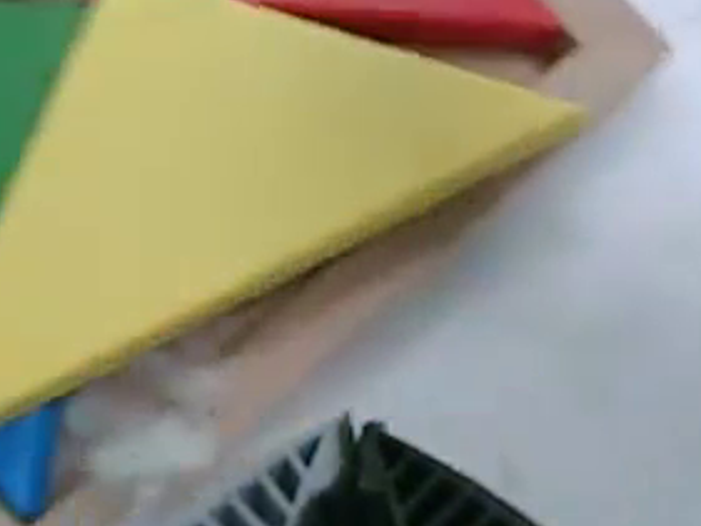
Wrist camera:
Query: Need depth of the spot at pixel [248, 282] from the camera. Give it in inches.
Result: 6.1
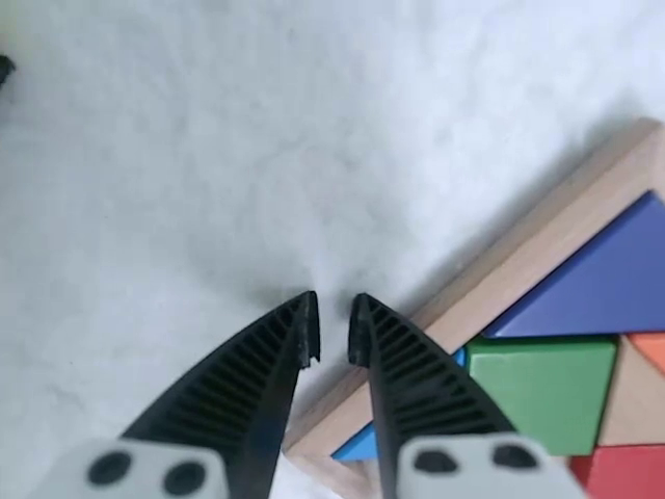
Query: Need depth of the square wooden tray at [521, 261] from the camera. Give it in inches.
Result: 4.2
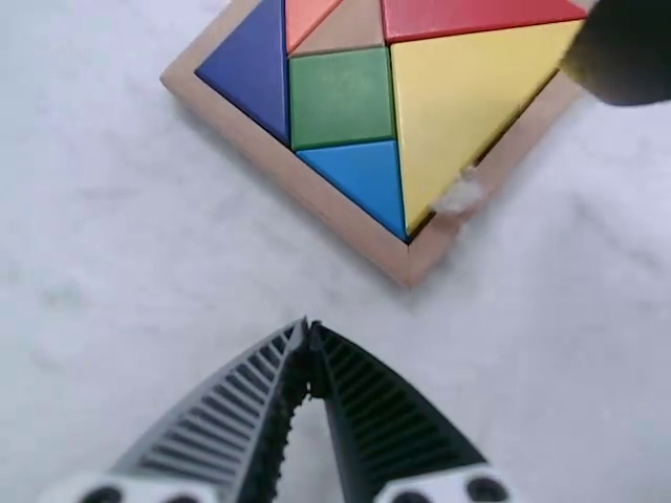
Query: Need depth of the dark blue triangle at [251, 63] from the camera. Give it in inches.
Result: 6.7
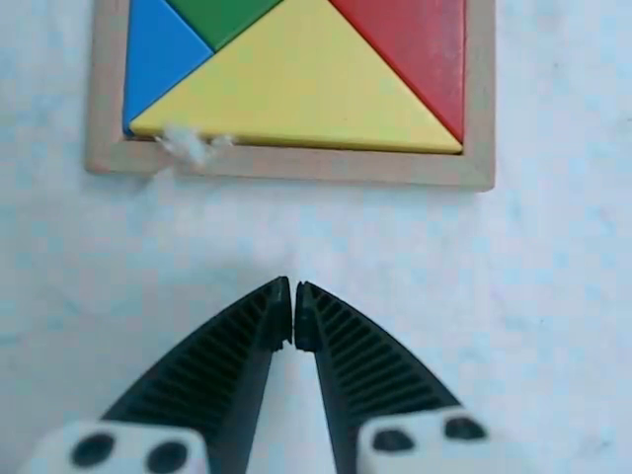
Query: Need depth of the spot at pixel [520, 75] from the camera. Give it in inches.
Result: 6.0
